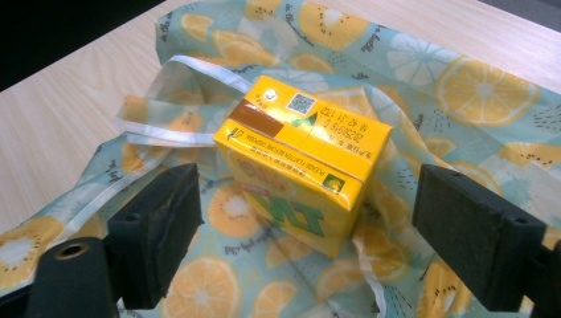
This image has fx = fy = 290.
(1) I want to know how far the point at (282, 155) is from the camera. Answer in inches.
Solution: About 4.5 inches
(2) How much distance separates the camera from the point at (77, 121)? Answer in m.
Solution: About 0.277 meters
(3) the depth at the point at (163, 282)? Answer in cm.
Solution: About 7.1 centimeters
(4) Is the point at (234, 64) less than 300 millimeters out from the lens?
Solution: Yes
